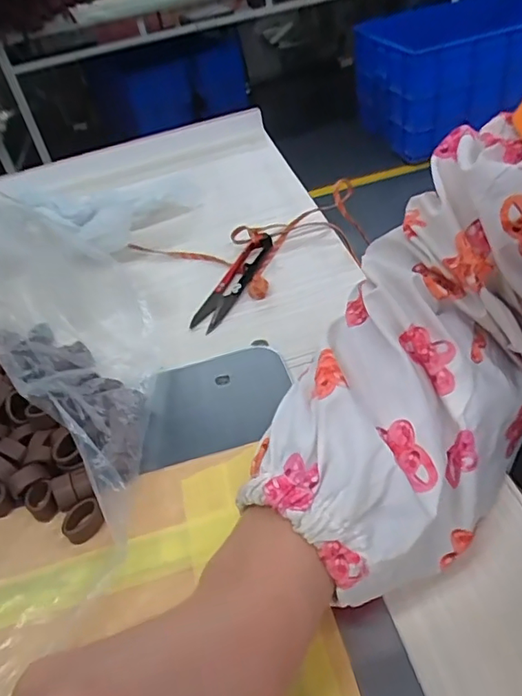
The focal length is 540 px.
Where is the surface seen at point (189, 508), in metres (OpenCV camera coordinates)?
(-0.035, 0.080, 0.269)

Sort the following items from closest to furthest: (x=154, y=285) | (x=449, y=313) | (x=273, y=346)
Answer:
1. (x=449, y=313)
2. (x=273, y=346)
3. (x=154, y=285)

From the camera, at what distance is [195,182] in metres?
0.539

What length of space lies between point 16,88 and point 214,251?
2299 millimetres

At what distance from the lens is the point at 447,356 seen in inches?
8.77

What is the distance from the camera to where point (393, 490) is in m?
0.195

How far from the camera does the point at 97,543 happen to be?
0.261 meters

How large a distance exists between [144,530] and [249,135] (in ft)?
1.520

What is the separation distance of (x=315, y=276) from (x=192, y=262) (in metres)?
0.108

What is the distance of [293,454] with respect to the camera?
0.677 ft

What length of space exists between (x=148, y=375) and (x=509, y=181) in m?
0.231

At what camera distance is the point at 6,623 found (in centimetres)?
24.0

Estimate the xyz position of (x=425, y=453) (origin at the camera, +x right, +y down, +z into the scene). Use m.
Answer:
(0.062, 0.040, 0.206)

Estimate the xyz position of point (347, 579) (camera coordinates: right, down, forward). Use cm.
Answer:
(3.0, 8.1, 18.9)

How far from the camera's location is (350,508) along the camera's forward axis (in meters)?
0.190

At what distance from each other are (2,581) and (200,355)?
6.53 inches

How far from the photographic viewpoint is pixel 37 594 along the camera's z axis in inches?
9.77

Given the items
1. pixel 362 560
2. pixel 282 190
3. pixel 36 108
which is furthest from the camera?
pixel 36 108

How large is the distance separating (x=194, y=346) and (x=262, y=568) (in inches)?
7.69

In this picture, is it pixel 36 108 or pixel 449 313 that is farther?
pixel 36 108

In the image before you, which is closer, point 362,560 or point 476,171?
point 362,560

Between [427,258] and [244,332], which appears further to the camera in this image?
[244,332]

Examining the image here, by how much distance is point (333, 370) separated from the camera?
0.724 ft
